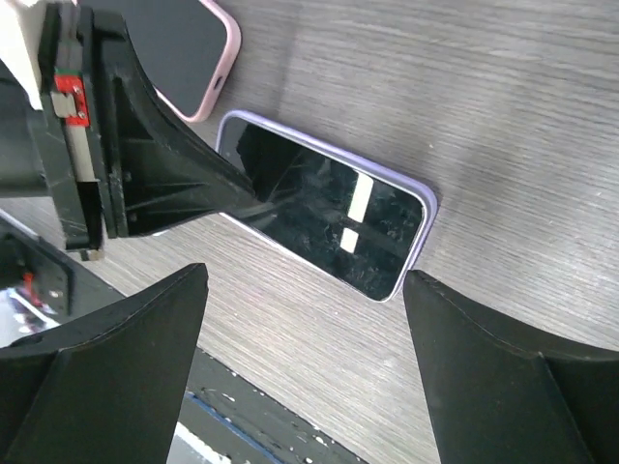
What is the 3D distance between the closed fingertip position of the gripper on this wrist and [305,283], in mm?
120

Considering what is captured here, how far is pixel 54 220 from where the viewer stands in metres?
0.410

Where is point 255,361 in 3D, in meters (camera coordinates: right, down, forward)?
(-0.046, 0.107, 0.314)

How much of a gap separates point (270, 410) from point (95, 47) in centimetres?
28.9

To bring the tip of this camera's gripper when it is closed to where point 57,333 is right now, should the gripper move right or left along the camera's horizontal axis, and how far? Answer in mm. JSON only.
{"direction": "left", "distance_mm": 51}

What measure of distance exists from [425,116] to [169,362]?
168 mm

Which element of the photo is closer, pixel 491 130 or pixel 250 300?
pixel 491 130

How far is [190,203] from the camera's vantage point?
0.222 metres

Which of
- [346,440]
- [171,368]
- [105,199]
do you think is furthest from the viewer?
[346,440]

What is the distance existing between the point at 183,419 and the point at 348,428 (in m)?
0.191

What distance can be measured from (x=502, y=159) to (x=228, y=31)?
17.5 centimetres

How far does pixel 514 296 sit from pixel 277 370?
187 mm

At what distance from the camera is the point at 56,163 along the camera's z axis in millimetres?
146

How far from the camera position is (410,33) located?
193 mm

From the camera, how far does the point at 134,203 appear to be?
0.632 ft

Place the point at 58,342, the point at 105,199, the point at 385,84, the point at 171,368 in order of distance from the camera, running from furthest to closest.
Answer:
the point at 385,84 → the point at 105,199 → the point at 171,368 → the point at 58,342

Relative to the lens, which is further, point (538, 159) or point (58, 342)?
point (538, 159)

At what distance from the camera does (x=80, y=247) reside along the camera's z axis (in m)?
0.177

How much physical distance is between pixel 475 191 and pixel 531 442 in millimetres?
150

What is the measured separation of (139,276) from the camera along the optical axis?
361 mm

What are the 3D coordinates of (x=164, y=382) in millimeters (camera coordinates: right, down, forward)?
(-42, 43, 107)

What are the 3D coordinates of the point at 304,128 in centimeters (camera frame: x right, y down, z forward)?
(-0.4, -6.5, 23.6)

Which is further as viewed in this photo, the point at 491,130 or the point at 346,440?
the point at 346,440

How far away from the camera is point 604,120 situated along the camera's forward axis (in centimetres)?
16.5

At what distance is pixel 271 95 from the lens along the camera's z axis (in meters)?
0.241

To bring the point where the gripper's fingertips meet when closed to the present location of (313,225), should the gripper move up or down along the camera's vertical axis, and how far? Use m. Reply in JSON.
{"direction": "up", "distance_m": 0.022}

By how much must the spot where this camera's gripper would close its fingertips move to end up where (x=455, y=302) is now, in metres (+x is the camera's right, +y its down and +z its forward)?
(0.042, 0.001, -0.046)
